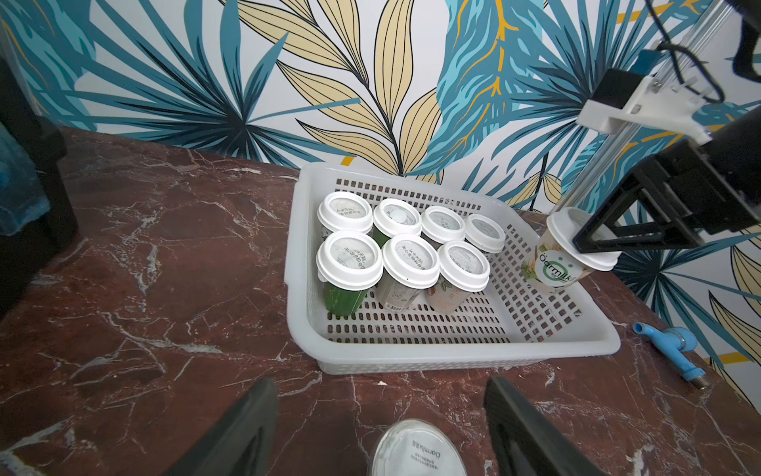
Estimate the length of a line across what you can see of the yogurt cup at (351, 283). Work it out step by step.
Physical size ≈ 8.8 cm
Edges: (346, 231), (354, 312)
Apparent size = √((354 − 346)² + (312 − 231)²) = 81 px
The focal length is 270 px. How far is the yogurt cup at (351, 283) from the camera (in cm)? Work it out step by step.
Depth = focal length × physical size ÷ apparent size = 270 × 8.8 ÷ 81 = 29.3 cm
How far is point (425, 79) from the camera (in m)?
0.533
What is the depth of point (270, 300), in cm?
31.2
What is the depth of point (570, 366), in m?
0.382
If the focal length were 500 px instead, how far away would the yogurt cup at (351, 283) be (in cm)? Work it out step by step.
Depth = focal length × physical size ÷ apparent size = 500 × 8.8 ÷ 81 = 54.3 cm
